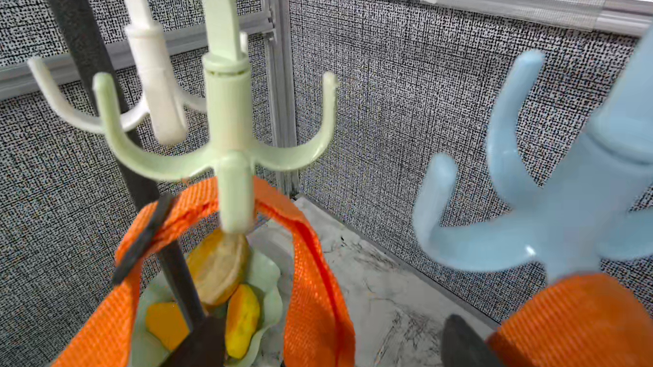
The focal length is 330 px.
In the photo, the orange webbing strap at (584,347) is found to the right of the gripper.
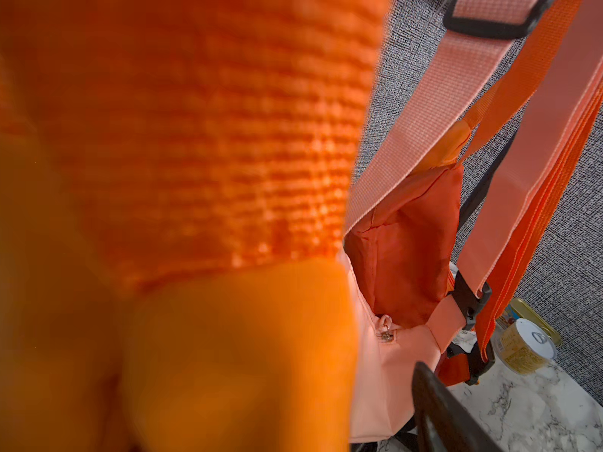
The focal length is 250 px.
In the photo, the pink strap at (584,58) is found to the right of the gripper.
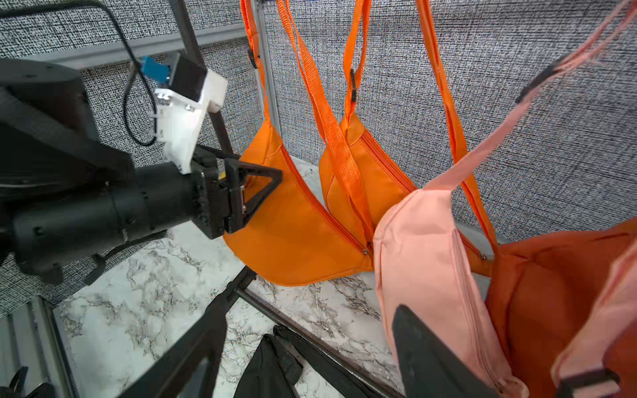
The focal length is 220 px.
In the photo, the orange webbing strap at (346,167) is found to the right of the gripper.
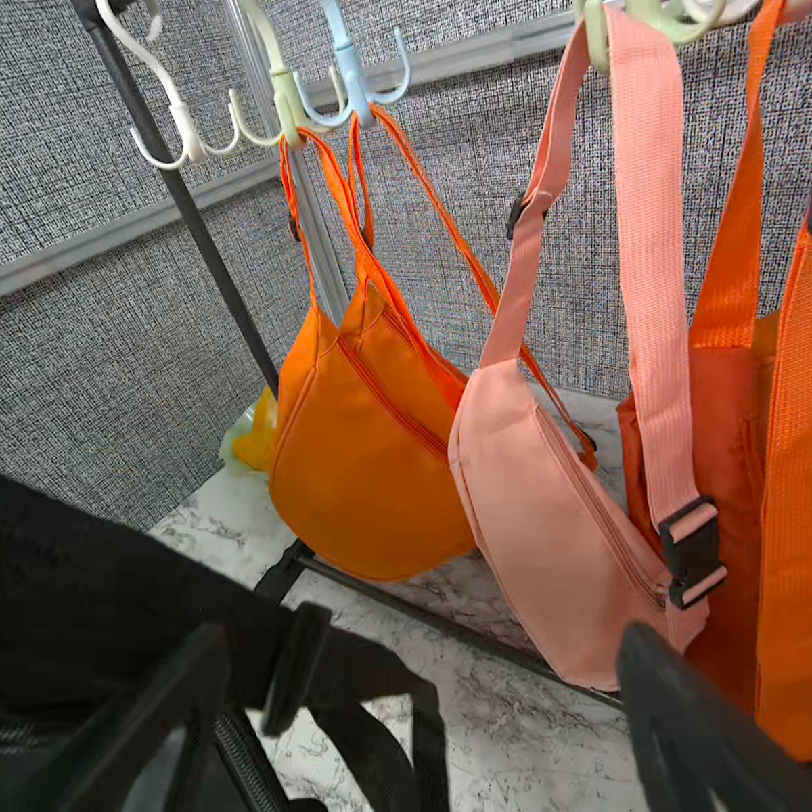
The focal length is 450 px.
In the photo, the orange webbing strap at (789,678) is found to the right of the gripper.
